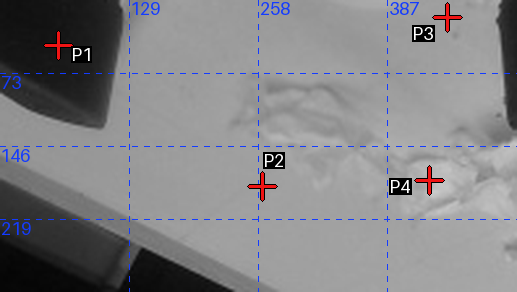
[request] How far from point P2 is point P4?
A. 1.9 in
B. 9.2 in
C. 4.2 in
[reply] C
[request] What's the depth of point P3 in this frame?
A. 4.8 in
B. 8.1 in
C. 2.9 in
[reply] B
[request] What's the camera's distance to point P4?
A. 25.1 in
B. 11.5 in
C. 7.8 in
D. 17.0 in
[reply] B
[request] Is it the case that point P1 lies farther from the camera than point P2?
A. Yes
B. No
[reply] B
